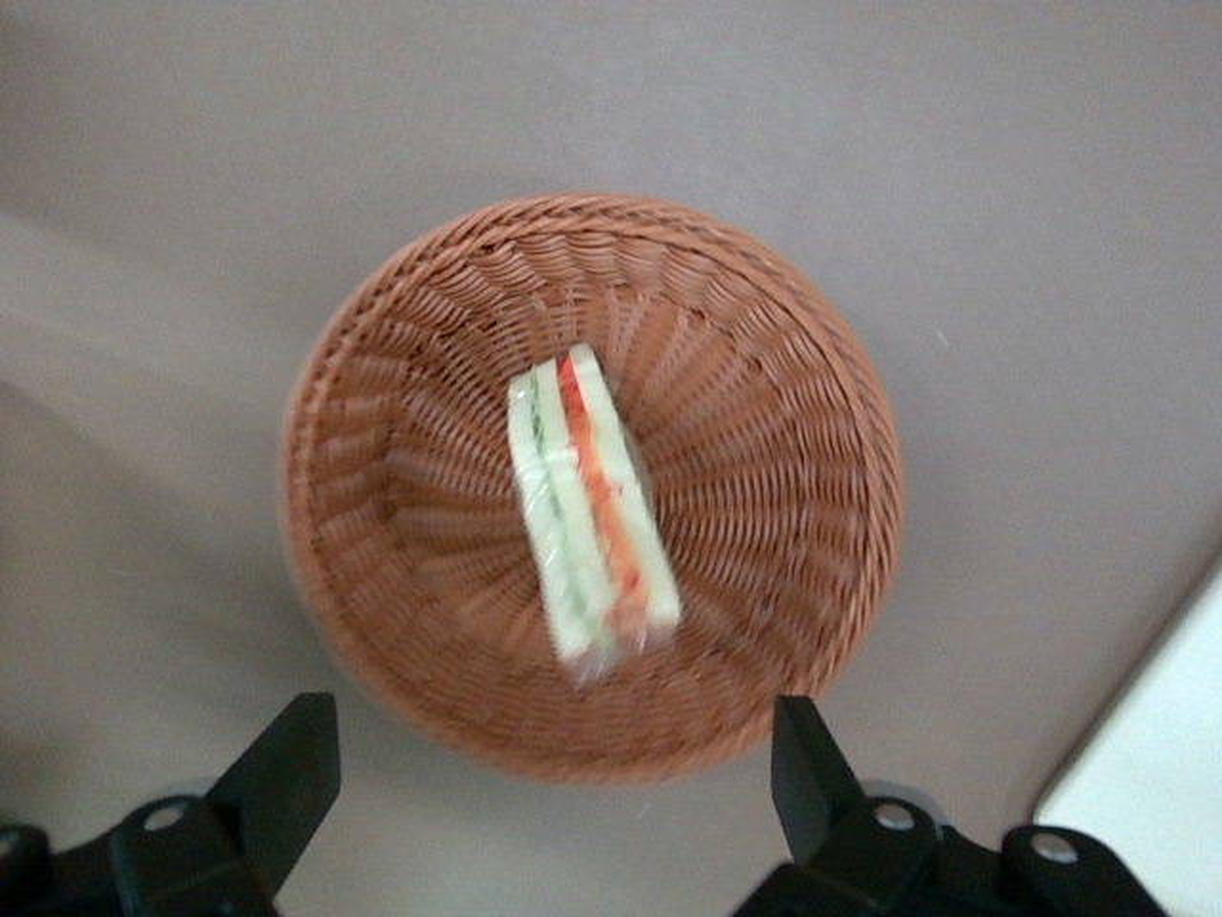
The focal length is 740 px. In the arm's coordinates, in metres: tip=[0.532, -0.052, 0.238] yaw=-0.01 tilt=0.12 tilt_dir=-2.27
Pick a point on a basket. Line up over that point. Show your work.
Basket: pixel (749, 396)
Where the gripper would land: (610, 507)
Gap right in the picture ≈ 0.064 m
Gap up in the picture ≈ 0.032 m
Picture right, in the arm's axes = (cos(yaw), sin(yaw)) = (cos(-0.01), sin(-0.01)) = (1.000, -0.010)
Picture up, in the arm's axes = (-sin(yaw), cos(yaw)) = (0.010, 1.000)
Move = gap right × picture right + gap up × picture up = 0.064 × (1.000, -0.010) + 0.032 × (0.010, 1.000) = (0.064, 0.031) m
Target = tip + move = (0.532, -0.052) + (0.064, 0.031) = (0.596, -0.021) m
Length of the move = √(0.064² + 0.031²) = 0.071 m
Lined up already (within 0.02 m)? 0.071 ≥ 0.02, so no
